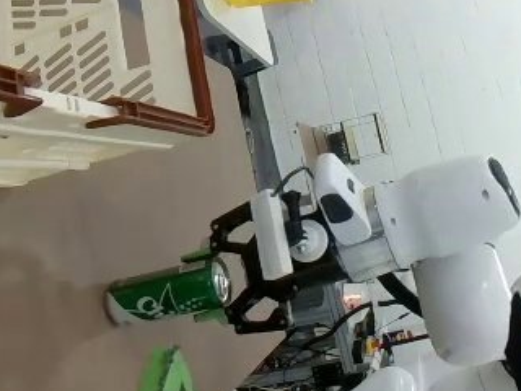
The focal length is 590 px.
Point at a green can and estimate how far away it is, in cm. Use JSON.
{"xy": [188, 289], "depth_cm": 58.6}
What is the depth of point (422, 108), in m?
4.02
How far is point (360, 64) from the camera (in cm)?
412.0
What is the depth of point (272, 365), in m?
2.96
